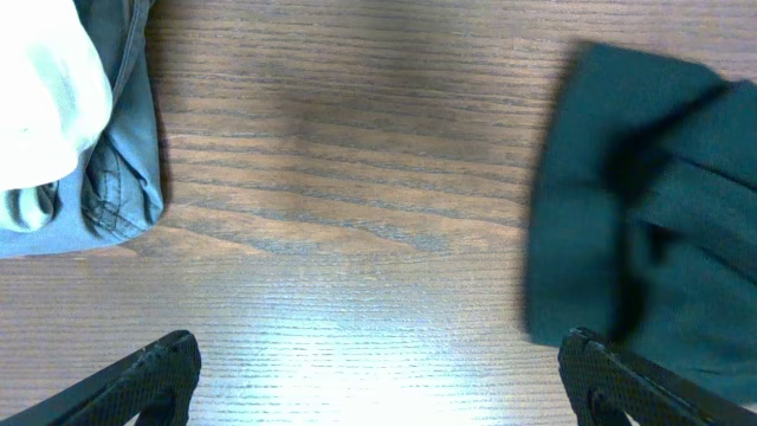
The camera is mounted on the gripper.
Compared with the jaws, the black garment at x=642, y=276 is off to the right.
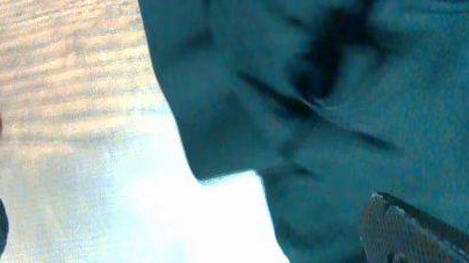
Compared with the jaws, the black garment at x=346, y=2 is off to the right.
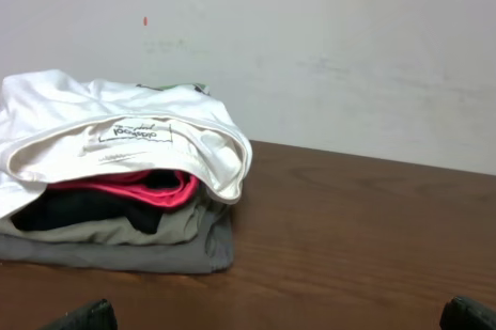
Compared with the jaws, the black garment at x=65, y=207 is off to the left.
